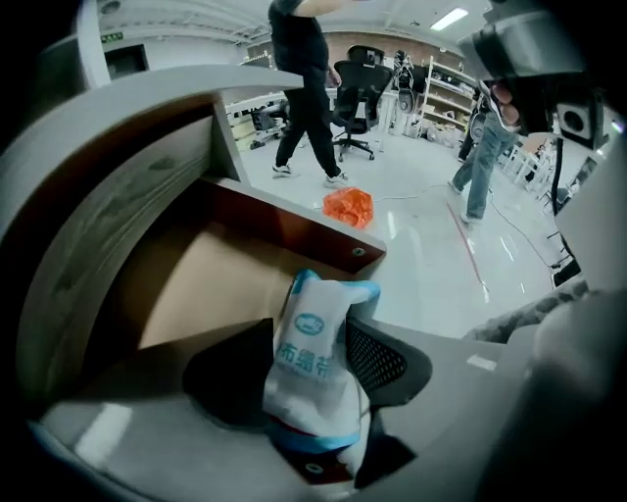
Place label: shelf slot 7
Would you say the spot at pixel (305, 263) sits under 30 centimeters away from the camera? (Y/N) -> Y
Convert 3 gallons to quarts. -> 12 quarts
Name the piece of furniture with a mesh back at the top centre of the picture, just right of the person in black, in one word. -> Chair
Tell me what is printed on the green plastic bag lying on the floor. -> The bag on the floor is orange-red, not green, and no print is readable.
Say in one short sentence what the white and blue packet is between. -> The white and blue packet is between the two black gripper fingers.
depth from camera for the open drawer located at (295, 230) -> 13 centimeters
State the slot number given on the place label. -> Slot 7
